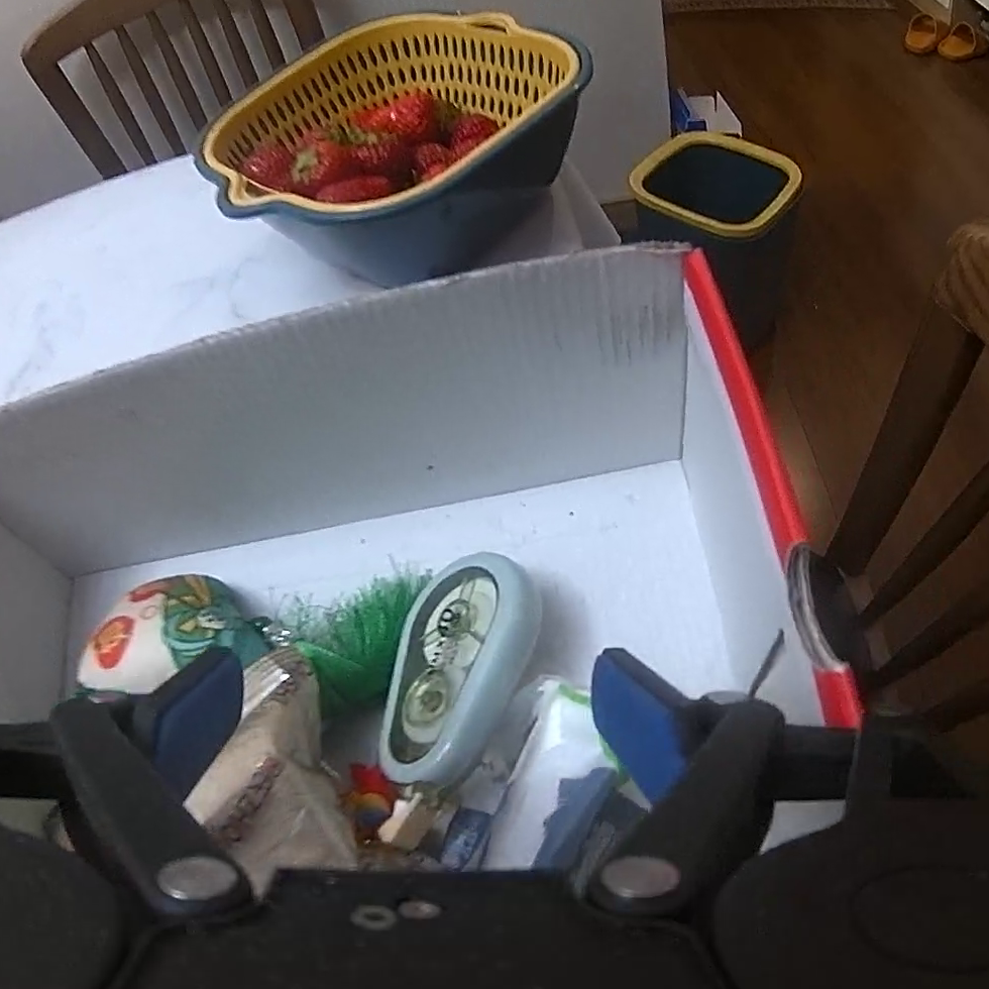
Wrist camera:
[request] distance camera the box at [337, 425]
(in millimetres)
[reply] 253
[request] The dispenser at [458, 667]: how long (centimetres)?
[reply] 8.0
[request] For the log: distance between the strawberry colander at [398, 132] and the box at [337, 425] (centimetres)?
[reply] 19.7
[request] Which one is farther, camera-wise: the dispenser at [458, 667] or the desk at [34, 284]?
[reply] desk
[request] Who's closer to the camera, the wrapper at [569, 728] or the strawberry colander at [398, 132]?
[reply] wrapper
